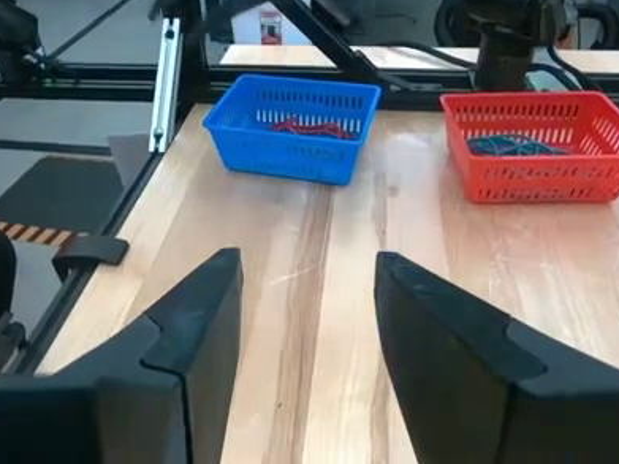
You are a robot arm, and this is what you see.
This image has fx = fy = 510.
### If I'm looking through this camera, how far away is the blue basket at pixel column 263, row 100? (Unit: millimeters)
Roughly 562 millimeters

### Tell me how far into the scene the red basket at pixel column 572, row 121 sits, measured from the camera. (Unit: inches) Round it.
Roughly 20 inches

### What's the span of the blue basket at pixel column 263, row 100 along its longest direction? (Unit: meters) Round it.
Roughly 0.17 meters

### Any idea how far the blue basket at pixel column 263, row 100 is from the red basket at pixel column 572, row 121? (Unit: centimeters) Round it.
Roughly 31 centimeters

